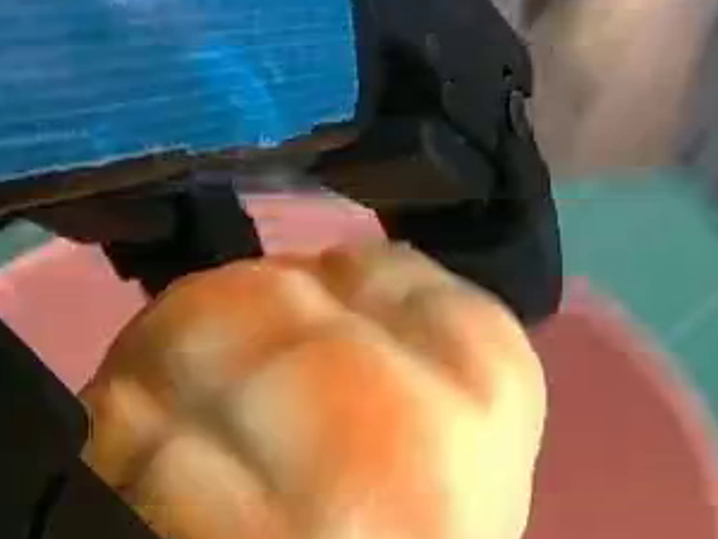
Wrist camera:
Where along the depth axis is the spot at (647, 82), counting from the camera (millimetres)? No need to be exact. Number only.
1988

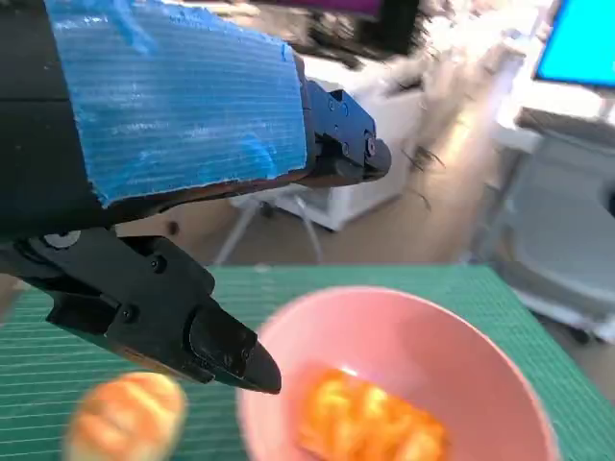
Where along the depth axis is the bowl seen at (461, 356), counting from the camera (millimetres)? No need to be exact. Number only.
302

